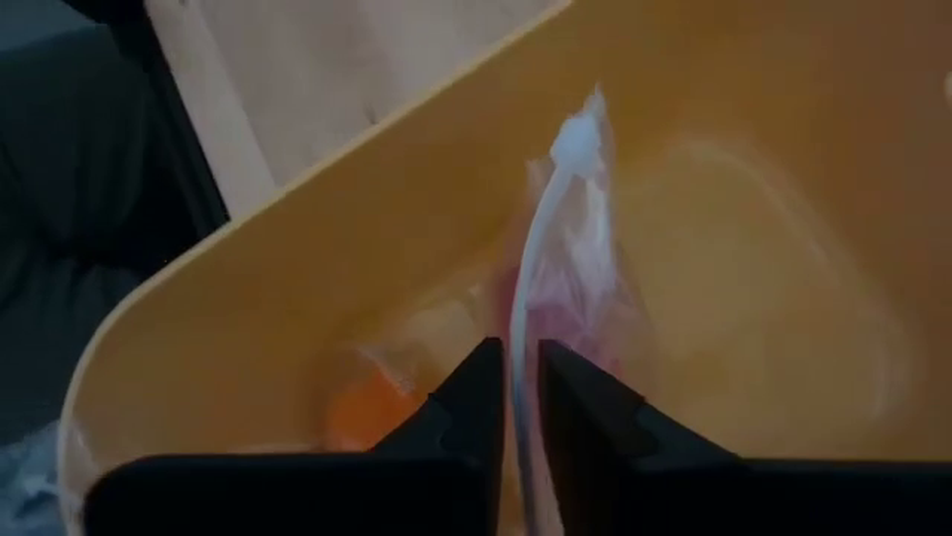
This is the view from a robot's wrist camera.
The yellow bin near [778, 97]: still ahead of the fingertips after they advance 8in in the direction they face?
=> No
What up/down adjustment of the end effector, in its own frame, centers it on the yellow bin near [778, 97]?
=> Up: 2.1in
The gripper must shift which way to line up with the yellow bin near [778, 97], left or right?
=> Right
